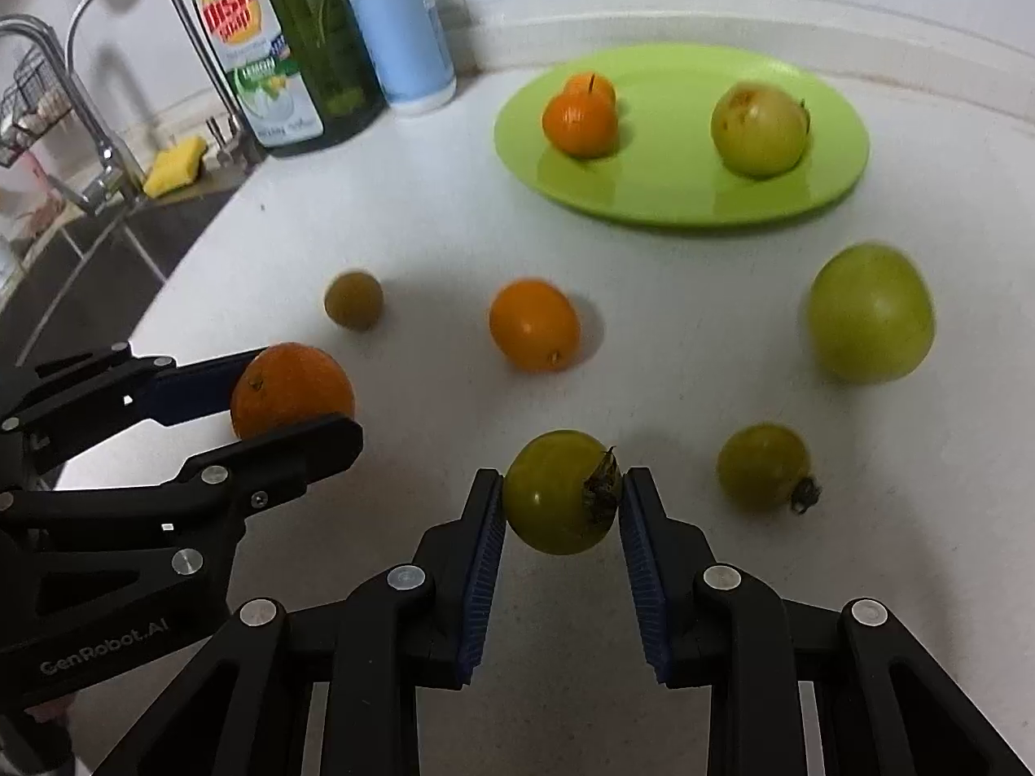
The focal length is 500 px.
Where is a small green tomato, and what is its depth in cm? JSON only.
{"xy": [562, 493], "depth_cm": 10.6}
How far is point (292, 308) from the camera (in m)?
0.239
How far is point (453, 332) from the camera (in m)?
0.210
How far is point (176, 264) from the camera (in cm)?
51.7
